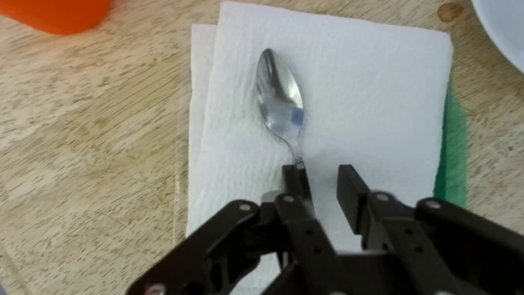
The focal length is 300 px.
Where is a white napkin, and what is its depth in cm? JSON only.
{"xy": [370, 66], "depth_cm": 18.5}
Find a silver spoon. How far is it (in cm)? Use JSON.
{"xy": [281, 107], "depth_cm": 17.7}
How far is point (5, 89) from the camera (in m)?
0.177
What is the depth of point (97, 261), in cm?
17.8
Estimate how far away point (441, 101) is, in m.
0.187
